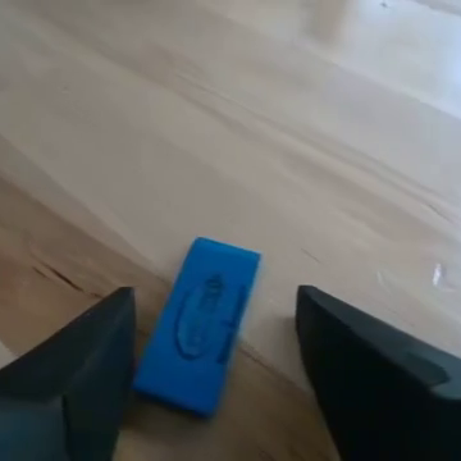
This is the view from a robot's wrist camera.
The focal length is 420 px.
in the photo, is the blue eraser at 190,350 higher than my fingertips No.
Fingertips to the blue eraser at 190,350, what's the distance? Around 2.2 cm, I'd say.
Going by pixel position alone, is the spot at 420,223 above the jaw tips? Yes.
